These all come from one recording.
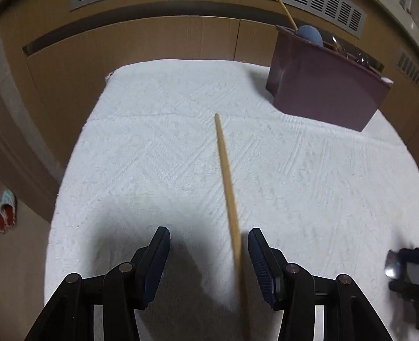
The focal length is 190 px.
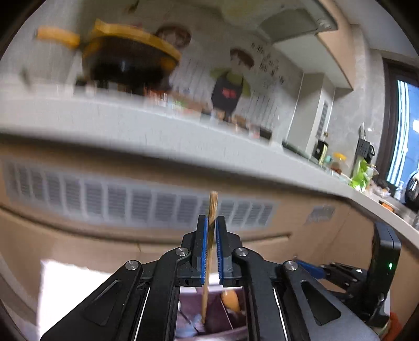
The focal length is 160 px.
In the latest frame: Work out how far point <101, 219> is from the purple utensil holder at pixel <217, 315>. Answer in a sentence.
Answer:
I'd say 234 millimetres.
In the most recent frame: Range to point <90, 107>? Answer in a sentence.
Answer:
I'd estimate 120 millimetres.
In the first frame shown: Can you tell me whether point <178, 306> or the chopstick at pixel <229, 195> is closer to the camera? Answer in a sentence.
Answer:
Point <178, 306> is closer.
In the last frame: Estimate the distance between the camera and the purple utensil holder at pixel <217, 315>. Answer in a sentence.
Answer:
The camera is 191 millimetres from the purple utensil holder at pixel <217, 315>.
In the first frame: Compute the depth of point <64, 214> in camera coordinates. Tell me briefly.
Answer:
Close to 119 millimetres.
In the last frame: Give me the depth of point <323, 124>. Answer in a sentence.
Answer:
The depth is 855 millimetres.
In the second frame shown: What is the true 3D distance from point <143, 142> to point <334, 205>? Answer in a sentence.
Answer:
My estimate is 729 millimetres.
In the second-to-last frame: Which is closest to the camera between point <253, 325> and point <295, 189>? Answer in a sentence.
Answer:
The closer one is point <253, 325>.
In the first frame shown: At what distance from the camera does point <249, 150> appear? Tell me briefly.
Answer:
Roughly 176 millimetres from the viewpoint.
